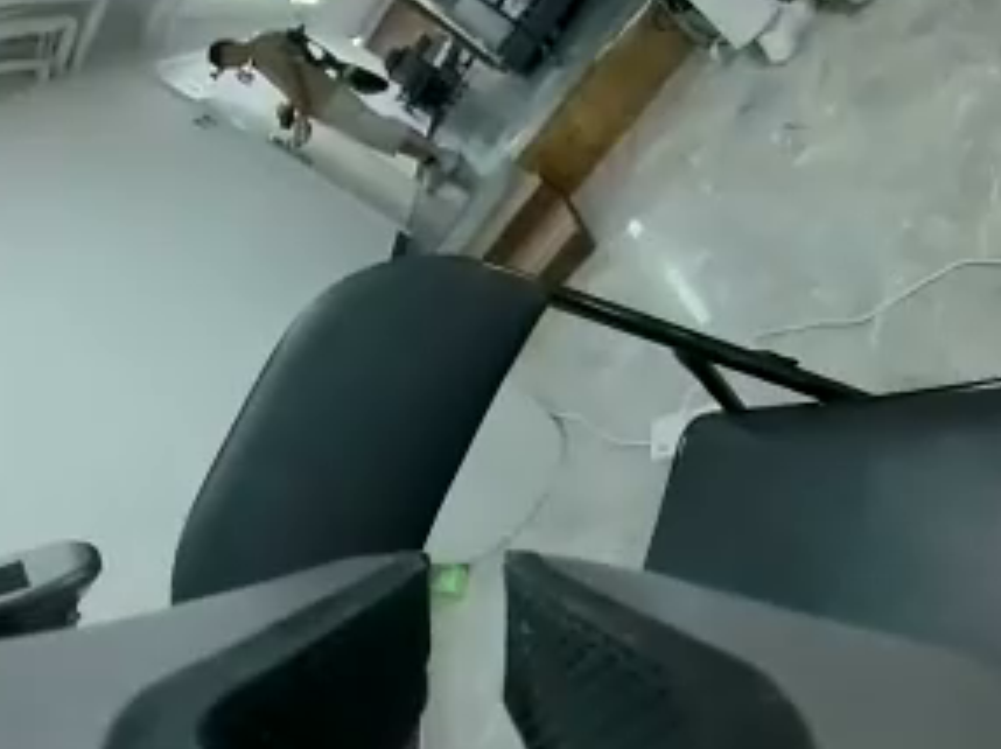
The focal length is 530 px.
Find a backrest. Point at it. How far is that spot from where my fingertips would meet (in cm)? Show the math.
Where the fingertips would meet: pixel (423, 549), depth ≈ 10.7 cm
Backrest: pixel (351, 439), depth ≈ 41.5 cm
Forward = object depth - fingertip depth = 41.5 - 10.7 = 30.8 cm
Right of the fingertips ≈ -7.7 cm
Down from the fingertips ≈ 5.9 cm
Distance = √(forward² + right² + down²) = √(30.8² + (-7.7)² + 5.9²) = 32.3 cm
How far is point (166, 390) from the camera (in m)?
1.543
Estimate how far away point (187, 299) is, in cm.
190.3
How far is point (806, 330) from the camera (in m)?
0.886
